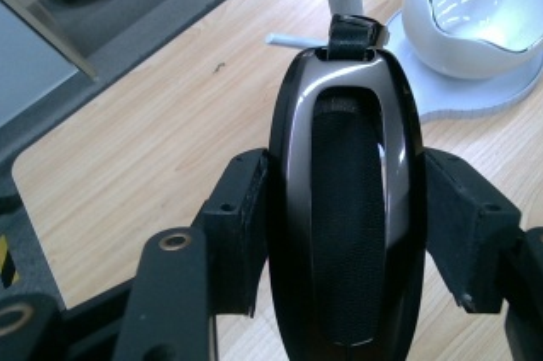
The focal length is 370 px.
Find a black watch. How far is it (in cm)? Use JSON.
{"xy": [346, 217], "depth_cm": 9.4}
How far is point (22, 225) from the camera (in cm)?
122.9
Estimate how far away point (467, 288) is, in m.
0.08
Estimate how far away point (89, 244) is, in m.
0.38
